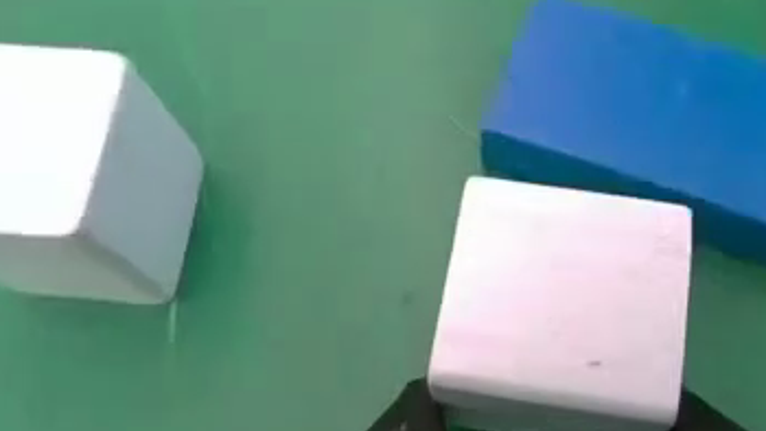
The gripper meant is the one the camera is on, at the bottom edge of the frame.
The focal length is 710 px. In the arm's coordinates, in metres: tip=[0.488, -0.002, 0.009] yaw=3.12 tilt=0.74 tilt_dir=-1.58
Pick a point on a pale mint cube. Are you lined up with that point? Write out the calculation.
Pale mint cube: pixel (563, 311)
Where the gripper would land if it went straight down: (548, 426)
Gap right in the image ≈ 0.001 m
Gap up in the image ≈ 0.010 m
Image right, in the arm's axes = (cos(yaw), sin(yaw)) = (cos(3.12), sin(3.12)) = (-1.000, 0.022)
Image up, in the arm's axes = (-sin(yaw), cos(yaw)) = (-0.022, -1.000)
Move = gap right × image right + gap up × image up = 0.001 × (-1.000, 0.022) + 0.010 × (-0.022, -1.000) = (-0.001, -0.010) m
Goal = tip + move = (0.488, -0.002) + (-0.001, -0.010) = (0.487, -0.012) m
Distance to move = √((-0.001)² + (-0.010)²) = 0.010 m
Lined up (within 0.02 m)? 0.010 < 0.02, so yes
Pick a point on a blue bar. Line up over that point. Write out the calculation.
Blue bar: pixel (679, 127)
Where the gripper would land if it went straight down: (548, 426)
Gap right in the image ≈ 0.022 m
Gap up in the image ≈ 0.044 m
Image right, in the arm's axes = (cos(yaw), sin(yaw)) = (cos(3.12), sin(3.12)) = (-1.000, 0.022)
Image up, in the arm's axes = (-sin(yaw), cos(yaw)) = (-0.022, -1.000)
Move = gap right × image right + gap up × image up = 0.022 × (-1.000, 0.022) + 0.044 × (-0.022, -1.000) = (-0.023, -0.044) m
Goal = tip + move = (0.488, -0.002) + (-0.023, -0.044) = (0.465, -0.046) m
Distance to move = √((-0.023)² + (-0.044)²) = 0.050 m
Lined up before the move (within 0.02 m)? 0.050 ≥ 0.02, so no
